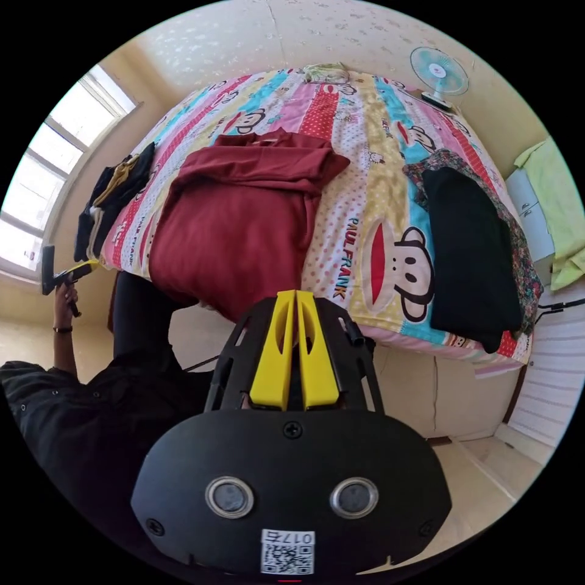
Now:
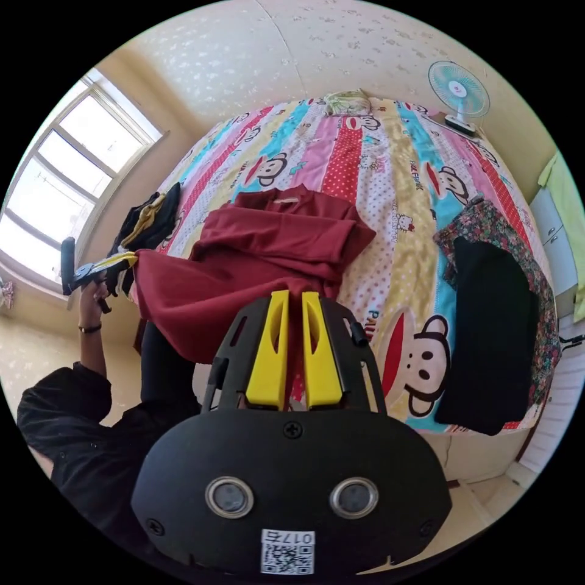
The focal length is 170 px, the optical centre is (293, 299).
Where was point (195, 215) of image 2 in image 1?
[171, 165]
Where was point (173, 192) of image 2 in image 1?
[147, 152]
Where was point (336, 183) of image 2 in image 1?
[312, 128]
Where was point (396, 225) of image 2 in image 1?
[368, 158]
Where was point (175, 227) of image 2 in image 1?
[149, 180]
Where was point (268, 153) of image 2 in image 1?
[246, 109]
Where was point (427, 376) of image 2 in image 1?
[414, 279]
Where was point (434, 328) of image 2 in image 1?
[412, 237]
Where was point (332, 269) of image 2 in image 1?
[312, 183]
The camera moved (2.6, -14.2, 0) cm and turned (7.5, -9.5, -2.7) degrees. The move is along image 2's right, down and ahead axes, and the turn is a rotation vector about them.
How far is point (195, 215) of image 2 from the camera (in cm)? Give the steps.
Match in image 1: (171, 165)
Lens distortion: too large to triangulate
Depth by eye ≈ 59.5 cm
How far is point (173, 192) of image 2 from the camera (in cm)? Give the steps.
Match in image 1: (147, 152)
Lens distortion: too large to triangulate
Depth by eye ≈ 69.0 cm
